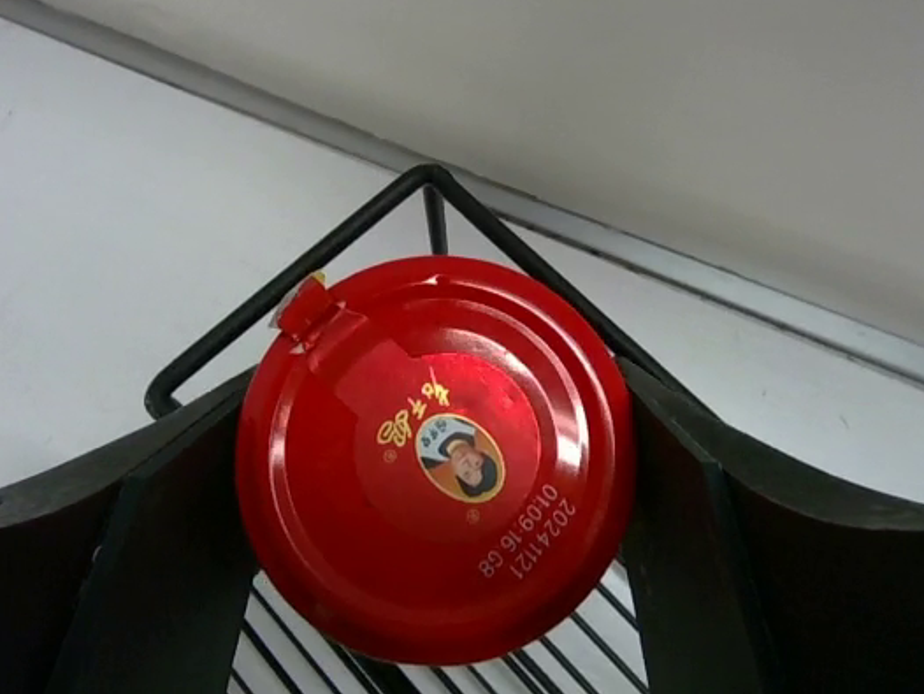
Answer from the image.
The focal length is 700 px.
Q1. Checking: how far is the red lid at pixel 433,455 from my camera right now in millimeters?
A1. 107 mm

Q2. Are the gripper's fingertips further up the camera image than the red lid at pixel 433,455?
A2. yes

